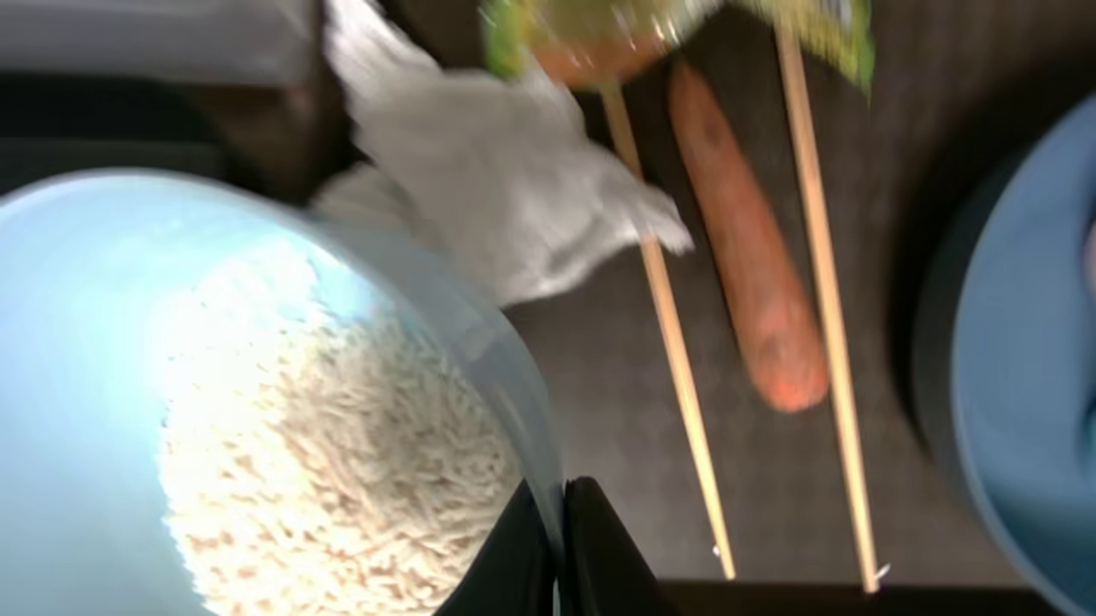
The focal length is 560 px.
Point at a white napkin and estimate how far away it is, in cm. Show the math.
Pixel: (492, 182)
Edges: (443, 256), (535, 72)
Size in pixels = sqrt((535 - 443)^2 + (256 - 72)^2) = 206 px
Real size: about 7.3 cm
Distance = focal length * real size / size in pixels = 560 * 7.3 / 206 = 19.8 cm
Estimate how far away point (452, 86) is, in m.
0.195
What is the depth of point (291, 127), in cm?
20.1
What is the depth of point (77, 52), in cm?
19.5
